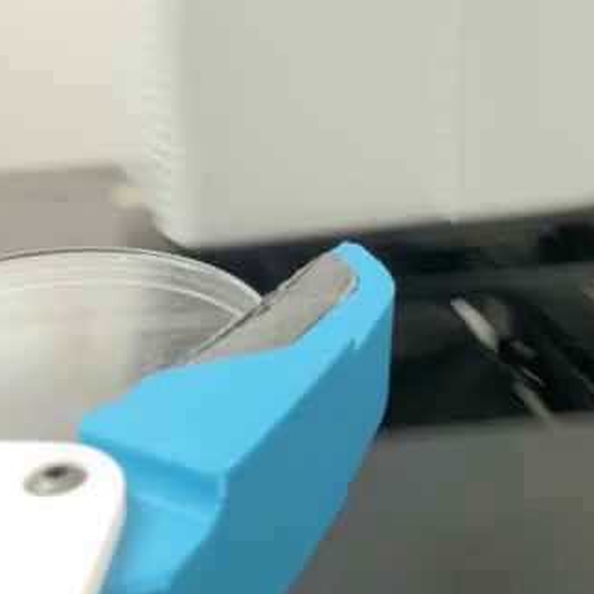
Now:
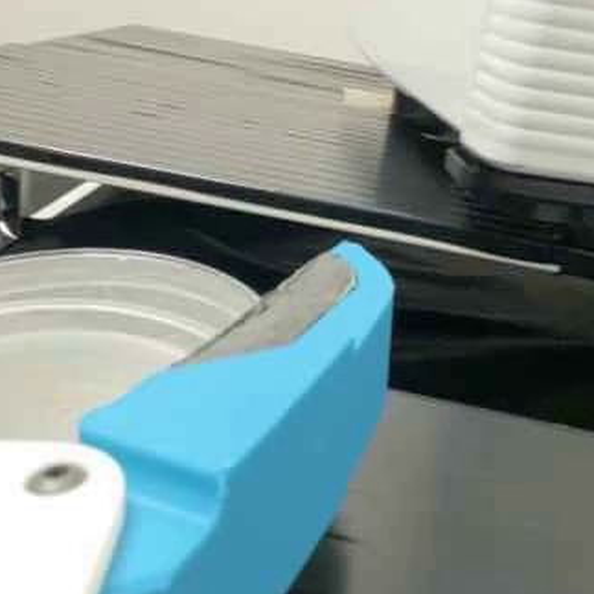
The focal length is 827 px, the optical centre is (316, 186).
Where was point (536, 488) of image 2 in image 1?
hidden
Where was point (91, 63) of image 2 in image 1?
out of view
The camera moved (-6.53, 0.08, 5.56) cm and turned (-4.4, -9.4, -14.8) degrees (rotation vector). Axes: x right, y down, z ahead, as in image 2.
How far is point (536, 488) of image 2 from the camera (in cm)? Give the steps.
In image 1: hidden, so can't triangulate
Estimated depth ≈ 17.9 cm
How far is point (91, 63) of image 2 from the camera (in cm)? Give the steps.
In image 1: out of view, so can't triangulate
Estimated depth ≈ 66.5 cm
